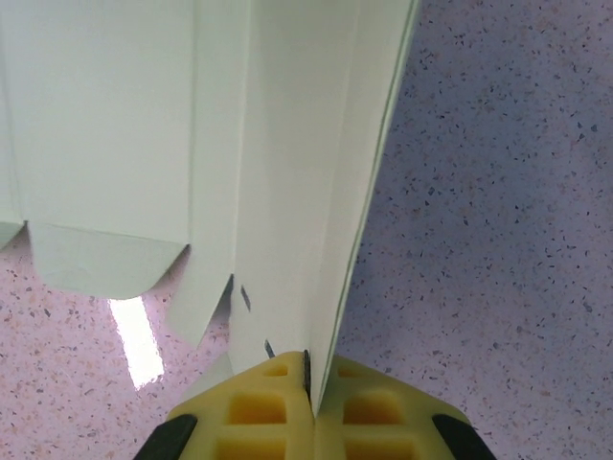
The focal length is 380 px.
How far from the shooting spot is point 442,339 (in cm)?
22.8

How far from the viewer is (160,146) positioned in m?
0.195

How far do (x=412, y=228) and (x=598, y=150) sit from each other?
0.122 meters

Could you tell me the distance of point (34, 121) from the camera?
18.8cm

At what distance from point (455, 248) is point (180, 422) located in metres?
0.200

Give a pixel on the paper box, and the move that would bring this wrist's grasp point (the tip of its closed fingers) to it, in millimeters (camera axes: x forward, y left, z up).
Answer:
(144, 125), offset (99, 86, 91)

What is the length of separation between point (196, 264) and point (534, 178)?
0.676 ft

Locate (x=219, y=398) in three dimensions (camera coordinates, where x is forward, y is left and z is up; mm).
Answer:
(68, 16, -30)

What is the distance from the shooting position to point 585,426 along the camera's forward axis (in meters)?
0.230

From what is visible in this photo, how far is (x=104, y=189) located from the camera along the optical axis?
0.648 ft

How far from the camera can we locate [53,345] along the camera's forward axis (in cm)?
22.6

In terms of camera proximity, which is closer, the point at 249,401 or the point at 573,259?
the point at 249,401

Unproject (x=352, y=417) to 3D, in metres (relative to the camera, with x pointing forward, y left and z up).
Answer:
(0.070, -0.008, -0.035)

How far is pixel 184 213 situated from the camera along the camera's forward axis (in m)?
0.203

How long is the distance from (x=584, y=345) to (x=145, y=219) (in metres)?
0.271

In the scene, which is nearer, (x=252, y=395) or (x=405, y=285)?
(x=252, y=395)

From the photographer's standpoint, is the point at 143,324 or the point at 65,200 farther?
the point at 143,324

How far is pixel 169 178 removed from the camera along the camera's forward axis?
199mm
